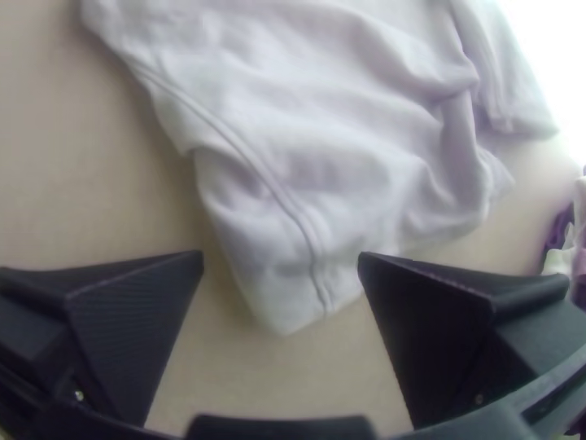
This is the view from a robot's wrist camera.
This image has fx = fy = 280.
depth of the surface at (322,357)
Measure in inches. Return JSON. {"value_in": 5.8}
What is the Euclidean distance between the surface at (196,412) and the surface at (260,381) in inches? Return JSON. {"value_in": 1.8}
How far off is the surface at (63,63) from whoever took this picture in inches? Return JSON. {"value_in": 4.3}
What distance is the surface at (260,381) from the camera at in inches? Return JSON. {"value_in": 5.5}
